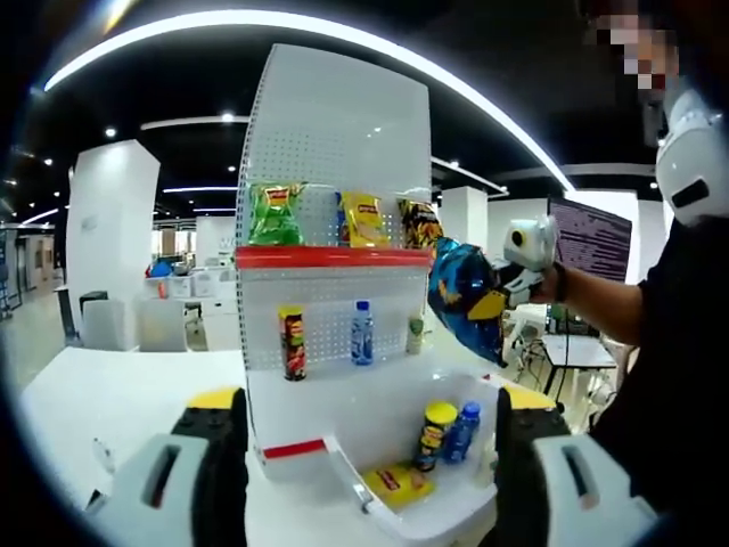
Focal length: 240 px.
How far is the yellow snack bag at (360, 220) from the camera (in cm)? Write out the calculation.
Real size ≈ 10.1 cm
Edge pixels: (347, 224), (381, 215)
Apparent size = √((381 - 347)² + (224 - 215)²) = 35 px
Distance from the camera = focal length × real size / apparent size = 240 × 10.1 / 35 = 69.3 cm
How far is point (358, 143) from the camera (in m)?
0.746
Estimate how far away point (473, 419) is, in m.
0.432
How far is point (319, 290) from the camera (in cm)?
74.9
